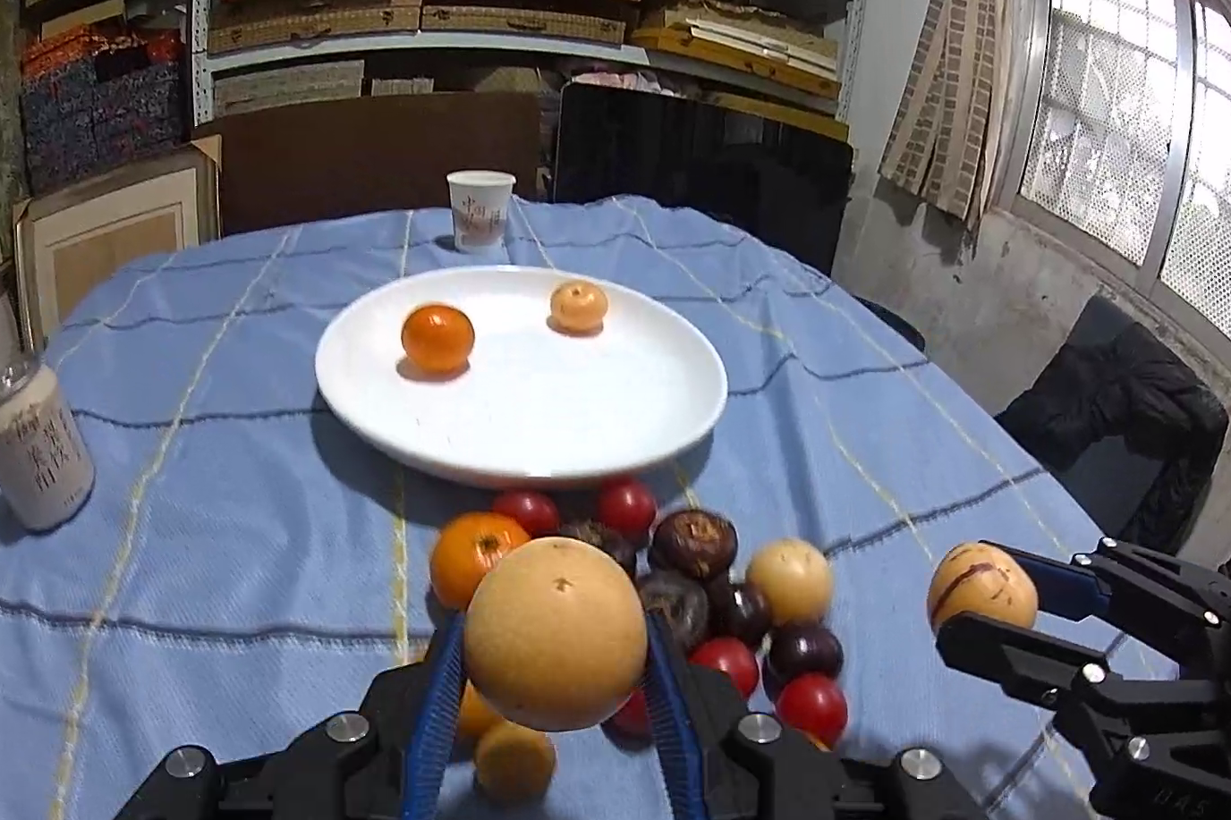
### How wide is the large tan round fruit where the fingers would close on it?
3.6 centimetres

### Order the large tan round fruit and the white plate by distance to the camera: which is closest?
the large tan round fruit

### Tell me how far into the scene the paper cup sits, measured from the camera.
51.7 centimetres

